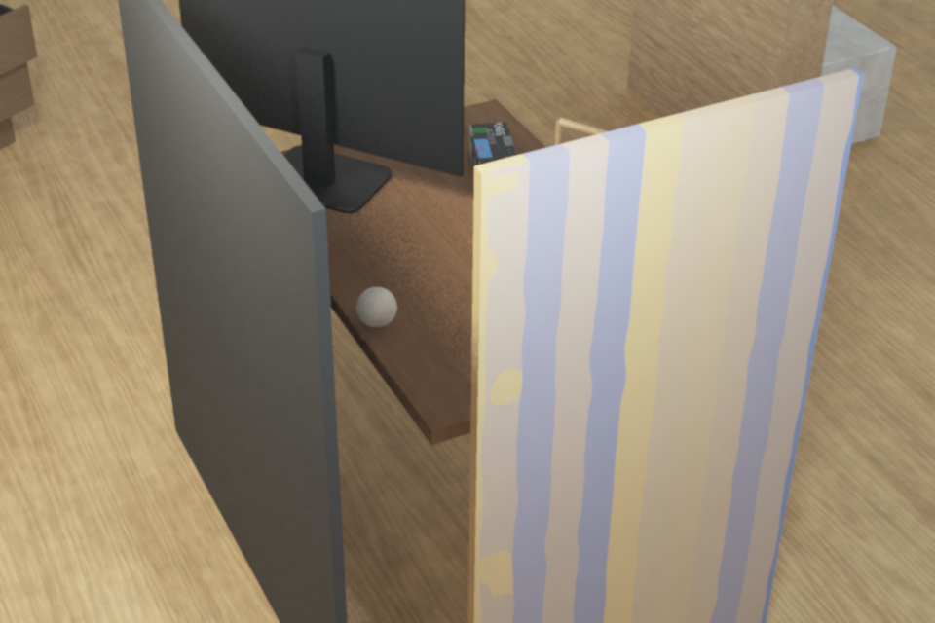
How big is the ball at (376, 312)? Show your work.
Physical size ≈ 6.4 cm
Edges: (376, 287), (376, 326)
Apparent size = 326 - 287 = 39 px
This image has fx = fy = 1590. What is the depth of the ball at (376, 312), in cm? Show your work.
Depth = focal length * physical size / apparent size = 1590 * 6.4 / 39 = 260.9 cm
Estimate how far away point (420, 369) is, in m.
2.559
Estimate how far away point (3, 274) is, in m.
3.829
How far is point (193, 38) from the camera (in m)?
2.953
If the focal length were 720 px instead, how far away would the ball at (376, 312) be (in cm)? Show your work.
Depth = focal length * physical size / apparent size = 720 * 6.4 / 39 = 118.2 cm
